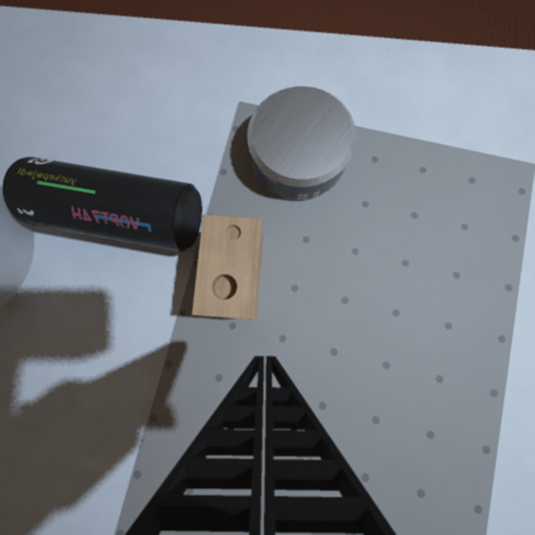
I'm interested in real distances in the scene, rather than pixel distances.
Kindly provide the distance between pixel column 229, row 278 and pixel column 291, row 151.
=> 10.7 centimetres
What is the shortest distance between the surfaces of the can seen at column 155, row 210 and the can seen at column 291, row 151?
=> 4.9 centimetres
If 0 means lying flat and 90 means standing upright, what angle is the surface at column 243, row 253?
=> 0 degrees
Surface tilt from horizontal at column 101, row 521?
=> 0 degrees
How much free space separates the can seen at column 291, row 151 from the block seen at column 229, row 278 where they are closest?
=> 3.6 centimetres
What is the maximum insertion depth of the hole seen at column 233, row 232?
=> 0.3 centimetres
